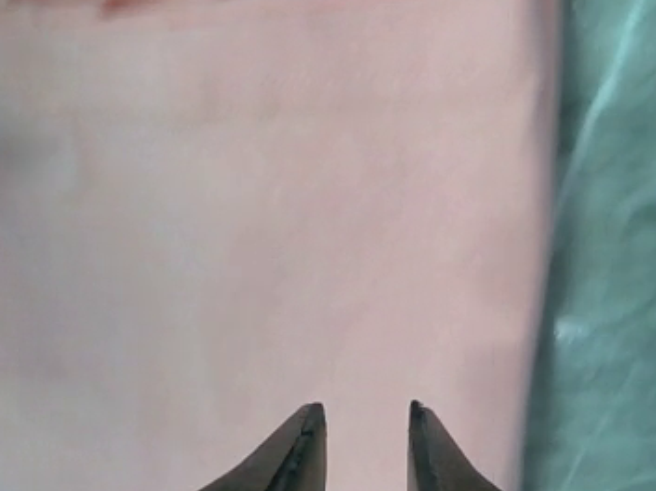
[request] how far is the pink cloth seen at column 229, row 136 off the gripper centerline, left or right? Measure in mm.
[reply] left 43 mm
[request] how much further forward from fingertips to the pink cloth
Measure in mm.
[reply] 101 mm
